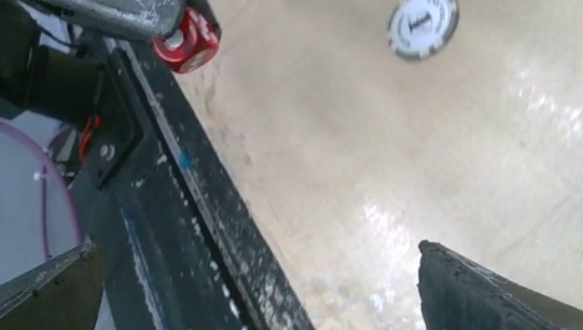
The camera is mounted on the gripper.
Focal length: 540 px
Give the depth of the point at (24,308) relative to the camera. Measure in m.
0.096 meters
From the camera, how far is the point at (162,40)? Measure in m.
0.183 meters
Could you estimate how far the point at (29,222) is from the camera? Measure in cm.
55.7 centimeters
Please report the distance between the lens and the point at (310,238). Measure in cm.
30.4 centimeters
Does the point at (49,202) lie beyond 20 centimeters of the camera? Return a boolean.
True
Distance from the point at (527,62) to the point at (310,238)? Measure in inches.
5.5 inches
